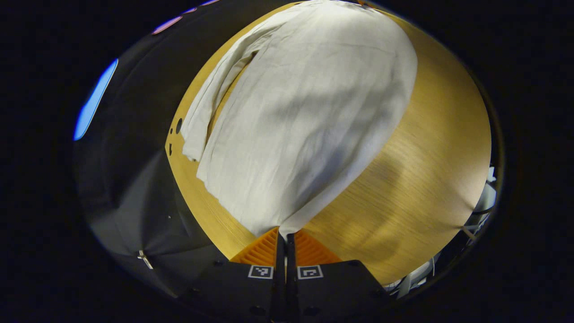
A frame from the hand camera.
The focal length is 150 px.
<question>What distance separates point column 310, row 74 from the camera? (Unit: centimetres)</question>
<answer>12.7 cm</answer>
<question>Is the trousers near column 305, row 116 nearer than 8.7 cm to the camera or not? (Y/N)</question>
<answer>N</answer>
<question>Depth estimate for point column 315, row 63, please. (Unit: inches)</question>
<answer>4.9 in</answer>
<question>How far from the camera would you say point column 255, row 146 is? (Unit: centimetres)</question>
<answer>15.8 cm</answer>
